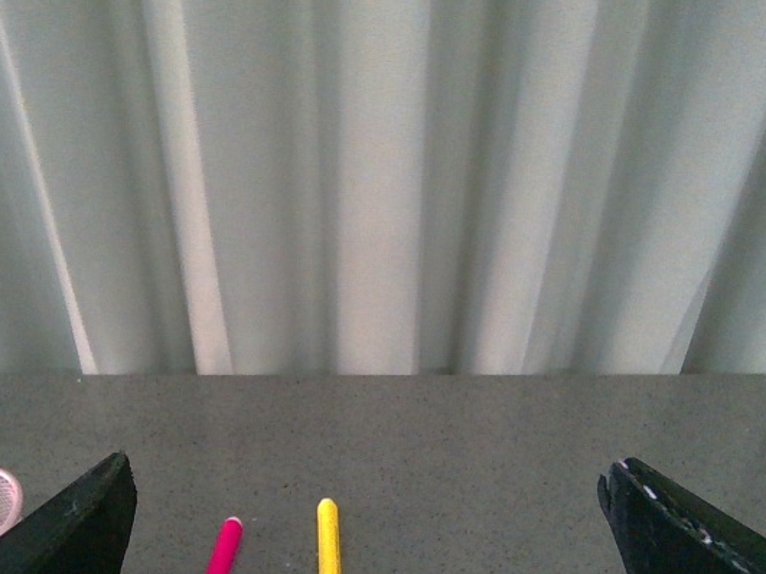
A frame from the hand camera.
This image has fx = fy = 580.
Project the fingertip-to-yellow marker vector onto the approach axis: how long is it? -> Around 23.8cm forward.
wrist view, how much up or down to line the jaws with the yellow marker? -> That's 26.9cm down, gripper frame.
